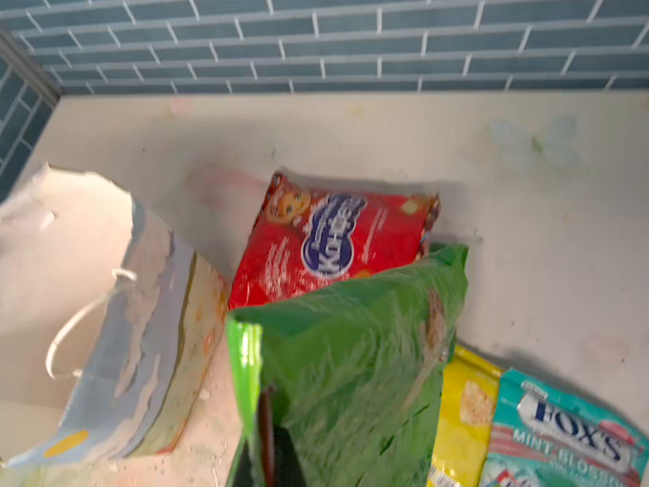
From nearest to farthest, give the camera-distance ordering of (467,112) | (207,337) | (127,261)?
(127,261), (207,337), (467,112)

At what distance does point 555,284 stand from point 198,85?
641 millimetres

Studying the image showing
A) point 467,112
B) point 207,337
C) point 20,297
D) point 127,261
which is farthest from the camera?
point 467,112

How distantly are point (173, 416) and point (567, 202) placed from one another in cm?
55.1

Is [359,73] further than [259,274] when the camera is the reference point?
Yes

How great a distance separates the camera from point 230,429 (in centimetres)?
47.7

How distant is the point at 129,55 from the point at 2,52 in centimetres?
27.3

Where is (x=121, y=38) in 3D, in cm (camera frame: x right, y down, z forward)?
(-36.7, -34.5, 62.6)

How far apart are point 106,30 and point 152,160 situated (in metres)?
0.226

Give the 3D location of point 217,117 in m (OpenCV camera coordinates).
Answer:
(-0.208, -0.227, 0.708)

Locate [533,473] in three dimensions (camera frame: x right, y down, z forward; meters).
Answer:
(0.189, 0.200, 0.410)

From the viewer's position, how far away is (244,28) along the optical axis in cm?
59.0

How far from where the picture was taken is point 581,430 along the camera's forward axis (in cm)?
42.7

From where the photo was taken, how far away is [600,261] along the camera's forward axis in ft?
1.727

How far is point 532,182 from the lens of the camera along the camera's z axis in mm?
578

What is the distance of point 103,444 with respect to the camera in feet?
0.967

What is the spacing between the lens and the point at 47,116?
783 mm

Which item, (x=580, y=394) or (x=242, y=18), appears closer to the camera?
(x=580, y=394)

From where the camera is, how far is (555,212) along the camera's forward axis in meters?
0.558

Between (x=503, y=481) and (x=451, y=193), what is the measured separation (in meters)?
0.327

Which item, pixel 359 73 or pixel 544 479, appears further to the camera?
pixel 359 73

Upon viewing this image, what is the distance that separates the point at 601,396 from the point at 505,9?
431 mm

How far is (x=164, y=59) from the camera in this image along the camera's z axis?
0.660 metres
